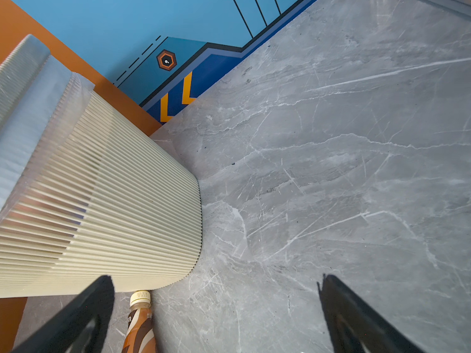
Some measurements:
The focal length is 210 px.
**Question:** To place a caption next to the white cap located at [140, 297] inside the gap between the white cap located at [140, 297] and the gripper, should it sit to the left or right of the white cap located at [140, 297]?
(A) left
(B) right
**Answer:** B

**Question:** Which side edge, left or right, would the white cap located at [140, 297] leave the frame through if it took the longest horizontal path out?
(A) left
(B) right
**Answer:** B

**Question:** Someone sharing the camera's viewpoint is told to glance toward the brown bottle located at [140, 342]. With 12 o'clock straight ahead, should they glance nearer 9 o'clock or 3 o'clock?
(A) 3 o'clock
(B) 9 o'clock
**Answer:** B

